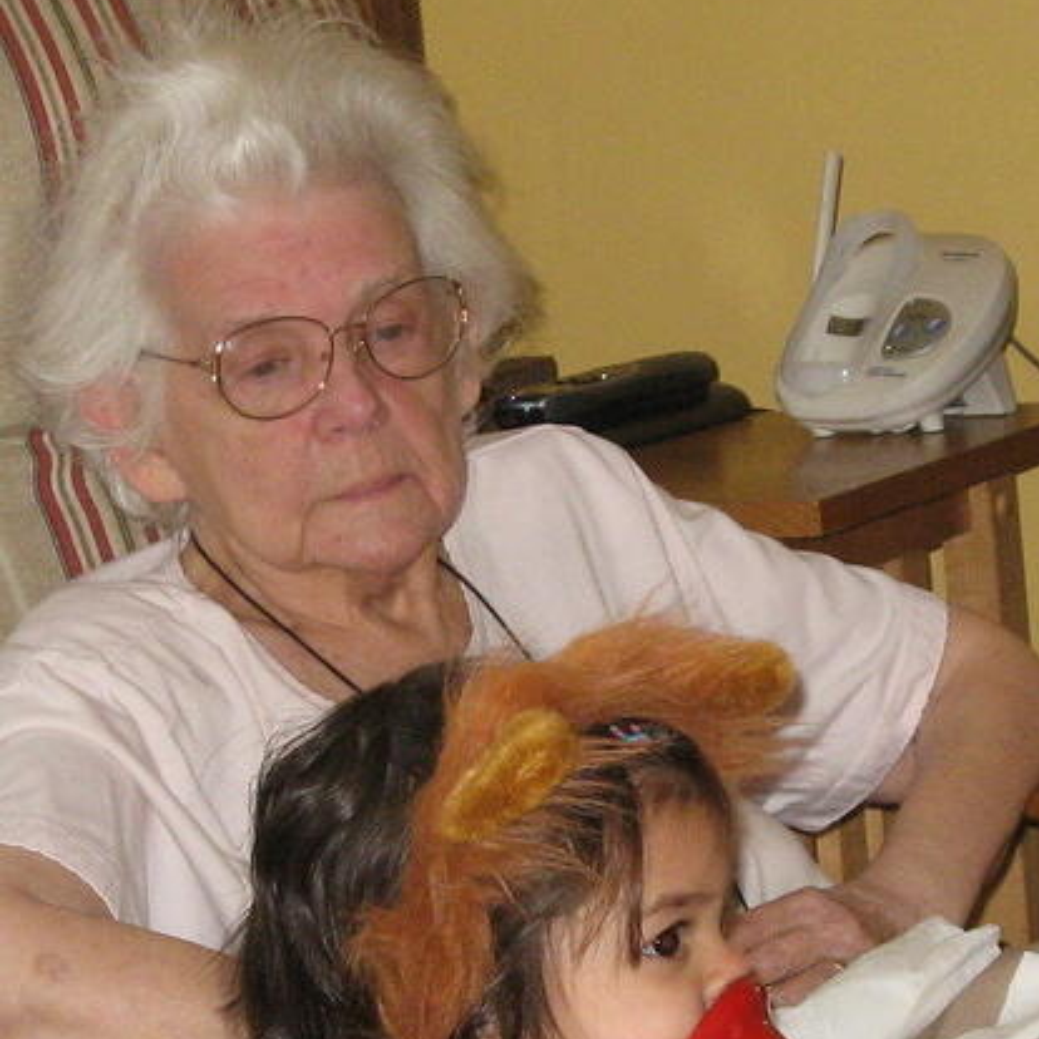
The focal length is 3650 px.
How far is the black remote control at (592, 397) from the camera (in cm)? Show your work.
Opposite edges: (494, 424), (718, 367)
Actual size across the line of sight ≈ 13.6 cm
Apparent size = √((718 − 494)² + (424 − 367)²) = 231 px
Depth = focal length × actual size ÷ apparent size = 3650 × 13.6 ÷ 231 = 214.9 cm
